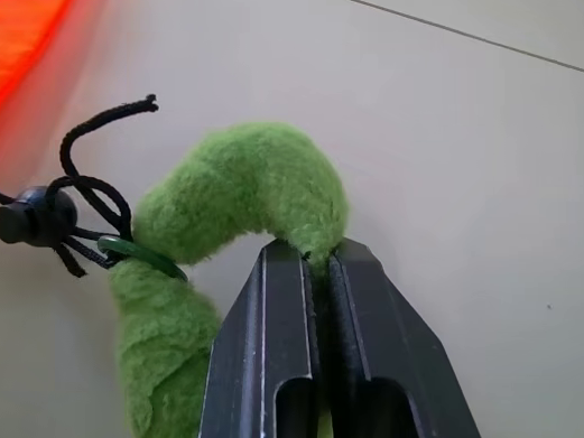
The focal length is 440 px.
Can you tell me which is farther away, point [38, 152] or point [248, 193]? Point [38, 152].
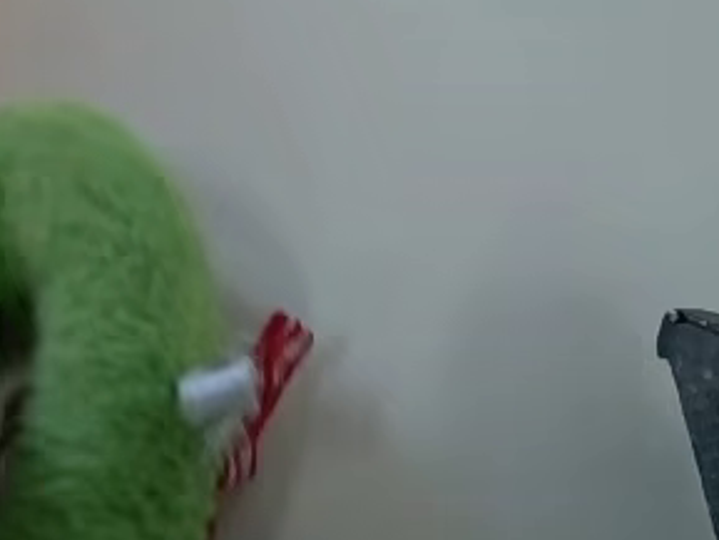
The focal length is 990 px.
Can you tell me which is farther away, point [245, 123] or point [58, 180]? Point [245, 123].
